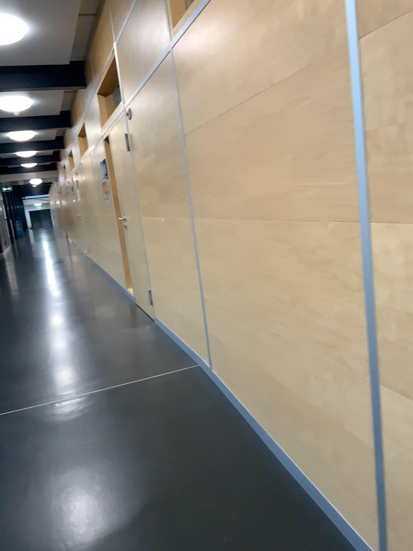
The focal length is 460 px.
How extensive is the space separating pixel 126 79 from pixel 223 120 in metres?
2.15

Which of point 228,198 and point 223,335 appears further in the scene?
point 223,335

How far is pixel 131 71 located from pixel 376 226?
3053mm

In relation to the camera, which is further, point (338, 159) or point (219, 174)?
point (219, 174)

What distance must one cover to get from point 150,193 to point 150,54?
1.08 meters

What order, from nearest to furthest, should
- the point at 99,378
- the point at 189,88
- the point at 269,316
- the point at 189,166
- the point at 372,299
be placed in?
the point at 372,299
the point at 269,316
the point at 189,88
the point at 189,166
the point at 99,378

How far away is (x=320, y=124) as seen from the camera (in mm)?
1456

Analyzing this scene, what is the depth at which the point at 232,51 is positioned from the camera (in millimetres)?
1954

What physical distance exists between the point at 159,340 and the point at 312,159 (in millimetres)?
2772

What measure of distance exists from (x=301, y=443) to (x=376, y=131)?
1.33 meters

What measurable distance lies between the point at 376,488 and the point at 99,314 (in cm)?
391

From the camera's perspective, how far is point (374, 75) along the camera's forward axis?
3.92ft

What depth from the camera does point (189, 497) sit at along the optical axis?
2.00 meters

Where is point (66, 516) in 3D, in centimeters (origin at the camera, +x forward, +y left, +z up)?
(195, 59, -105)

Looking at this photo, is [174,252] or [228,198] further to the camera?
[174,252]

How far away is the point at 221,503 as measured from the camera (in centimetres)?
195

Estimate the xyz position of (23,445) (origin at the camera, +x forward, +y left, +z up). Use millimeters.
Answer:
(2504, 996, -964)

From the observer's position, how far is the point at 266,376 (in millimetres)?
2188

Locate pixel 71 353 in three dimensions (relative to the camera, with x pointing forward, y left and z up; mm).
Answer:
(3848, 1132, -703)

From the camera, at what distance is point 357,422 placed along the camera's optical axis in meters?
1.52

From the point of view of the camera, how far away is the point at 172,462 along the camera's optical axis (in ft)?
7.36

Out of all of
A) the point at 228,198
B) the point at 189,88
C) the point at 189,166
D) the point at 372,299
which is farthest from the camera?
the point at 189,166

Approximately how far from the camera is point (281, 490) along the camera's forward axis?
199 centimetres
